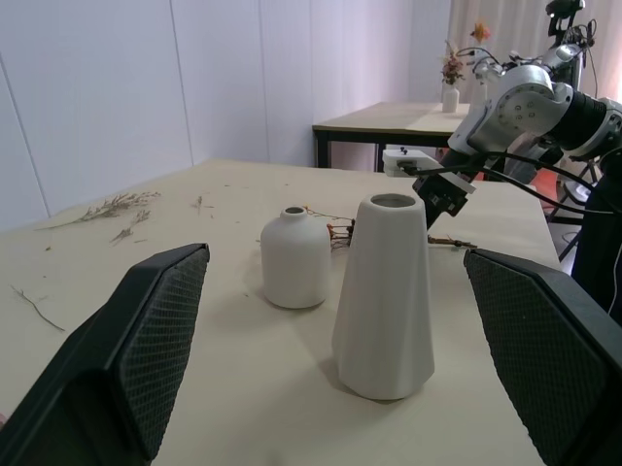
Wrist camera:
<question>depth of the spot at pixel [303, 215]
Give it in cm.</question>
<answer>36.8 cm.</answer>
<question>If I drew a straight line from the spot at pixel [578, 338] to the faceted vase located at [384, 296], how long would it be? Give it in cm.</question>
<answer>18.4 cm.</answer>
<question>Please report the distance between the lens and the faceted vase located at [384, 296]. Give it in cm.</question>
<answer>24.5 cm.</answer>
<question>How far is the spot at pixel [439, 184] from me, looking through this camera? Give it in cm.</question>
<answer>42.8 cm.</answer>
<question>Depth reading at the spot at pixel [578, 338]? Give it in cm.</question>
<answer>6.2 cm.</answer>
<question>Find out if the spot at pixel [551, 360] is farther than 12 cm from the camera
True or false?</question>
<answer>False.</answer>
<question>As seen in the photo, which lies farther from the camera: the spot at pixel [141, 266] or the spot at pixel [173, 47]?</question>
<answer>The spot at pixel [173, 47].</answer>
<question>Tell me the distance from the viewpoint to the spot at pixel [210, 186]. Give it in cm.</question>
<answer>83.3 cm.</answer>
